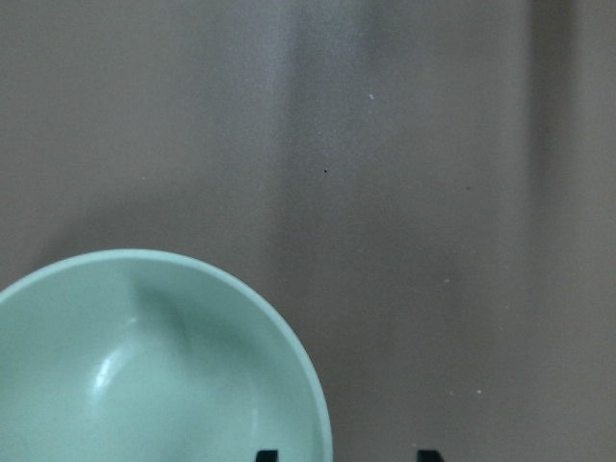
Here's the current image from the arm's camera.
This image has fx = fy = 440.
Tell me if the bowl near (155, 376) is nearer to the camera than 41 cm. Write 1 for yes and 0 for no. Don't guess: give 'unknown' if it isn't shown. Answer: 1
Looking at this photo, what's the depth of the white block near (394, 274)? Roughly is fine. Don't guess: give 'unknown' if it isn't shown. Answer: unknown
Let me know the depth of point (355, 96). Roughly is fine. Answer: The range from the camera to point (355, 96) is 22 cm.
